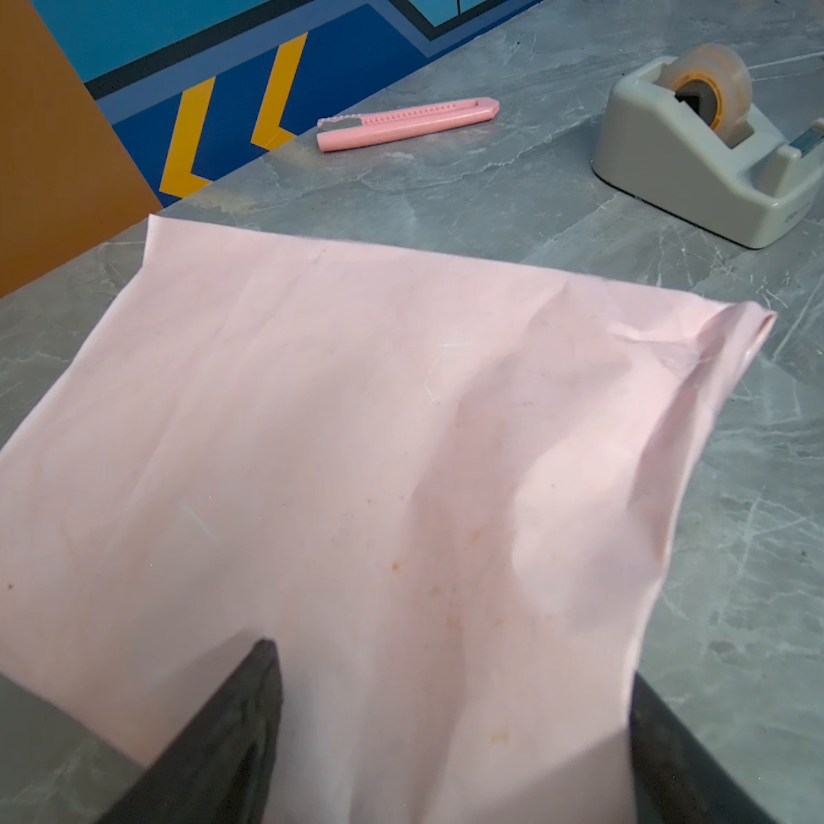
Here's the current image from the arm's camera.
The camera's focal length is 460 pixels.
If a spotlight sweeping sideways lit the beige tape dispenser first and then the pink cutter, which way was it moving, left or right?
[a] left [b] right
[a]
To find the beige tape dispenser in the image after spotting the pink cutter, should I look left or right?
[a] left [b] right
[b]
